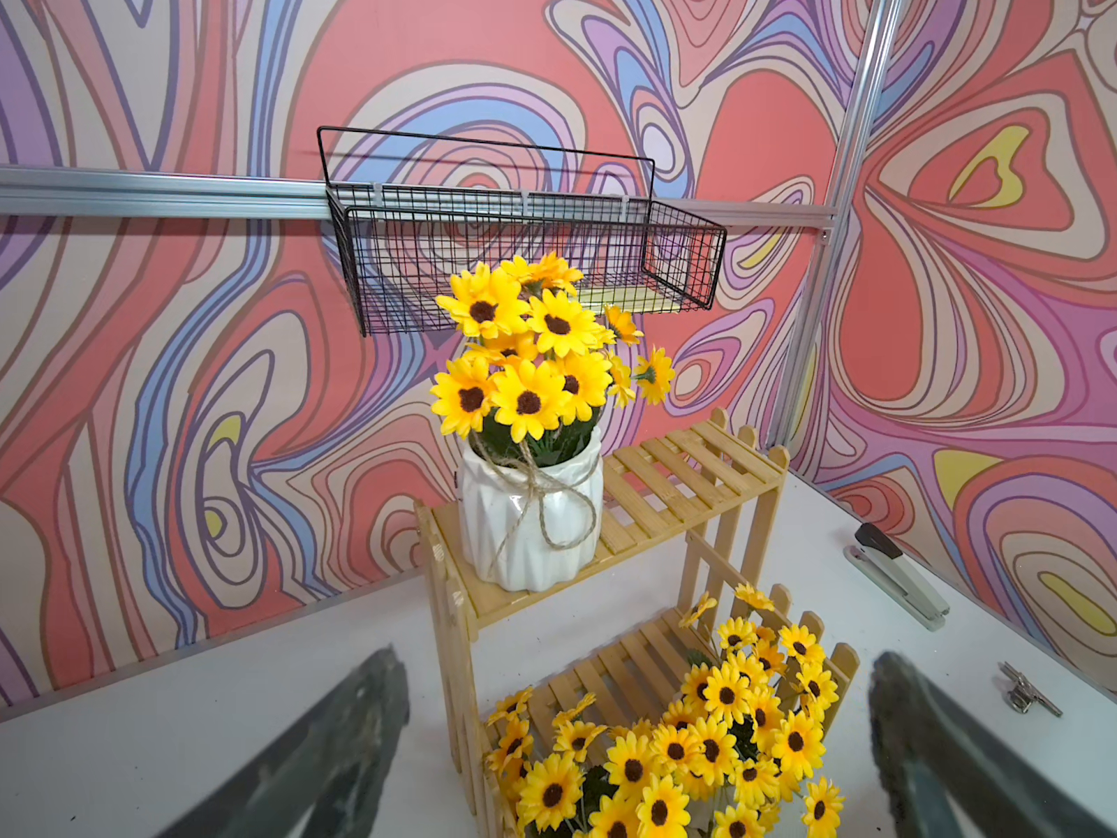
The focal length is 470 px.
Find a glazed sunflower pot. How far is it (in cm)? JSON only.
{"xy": [488, 508], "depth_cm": 25.7}
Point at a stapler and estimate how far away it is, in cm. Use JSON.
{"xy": [884, 563], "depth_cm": 69.7}
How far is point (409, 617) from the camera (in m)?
0.589
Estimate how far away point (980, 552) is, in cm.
74.1
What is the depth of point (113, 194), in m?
0.366
